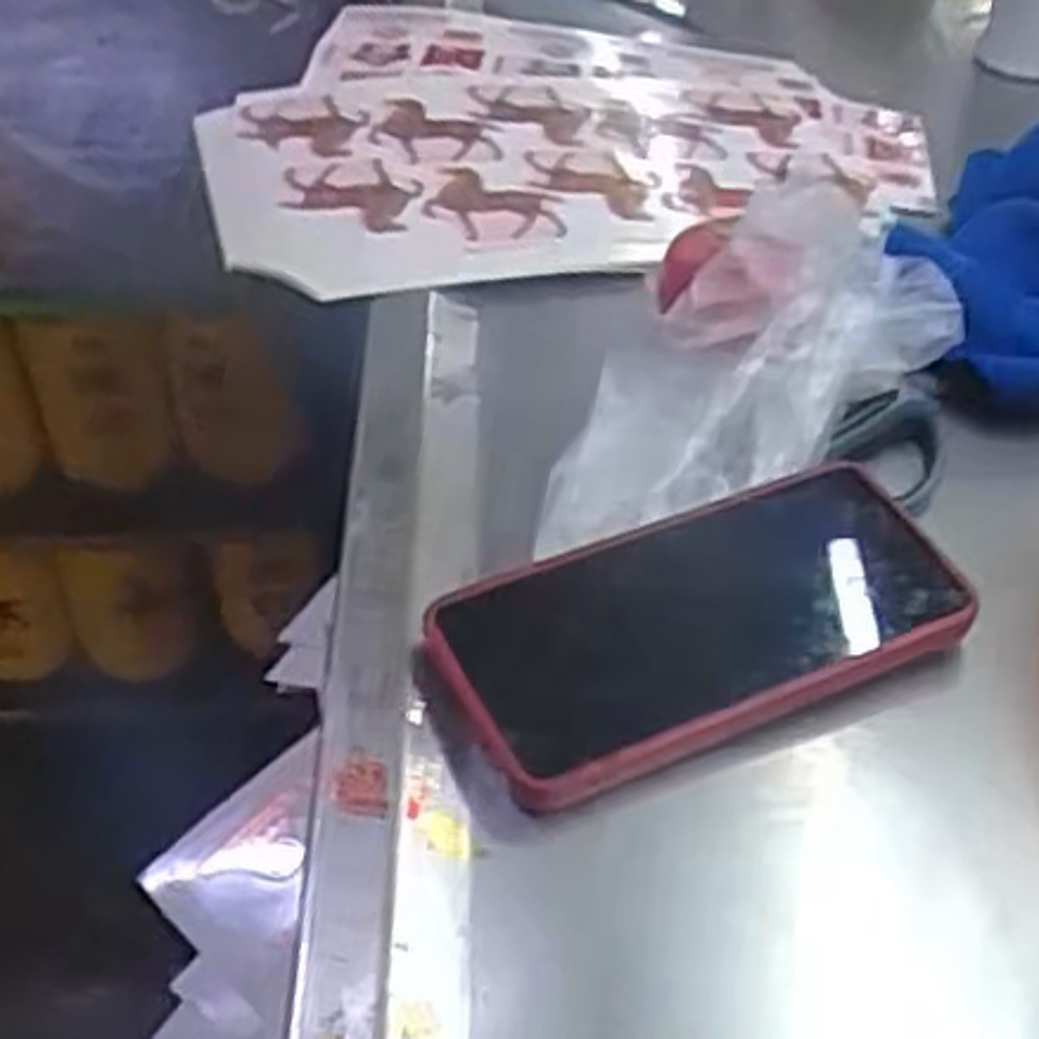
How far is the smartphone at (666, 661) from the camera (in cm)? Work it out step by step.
Edge pixels: (463, 724), (924, 532)
Real size parallel to the image plane ≈ 16.0 cm
Size in the image = sqrt((924 - 463)^2 + (724 - 532)^2) = 499 px
Focal length ≈ 1420 px
Distance from the camera = focal length * real size / size in the image = 1420 * 16.0 / 499 = 45.5 cm
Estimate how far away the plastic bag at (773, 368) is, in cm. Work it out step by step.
Edge pixels: (533, 556), (888, 256)
Real size parallel to the image plane ≈ 16.9 cm
Size in the image = sqrt((888 - 533)^2 + (556 - 256)^2) = 465 px
Distance from the camera = focal length * real size / size in the image = 1420 * 16.9 / 465 = 51.6 cm
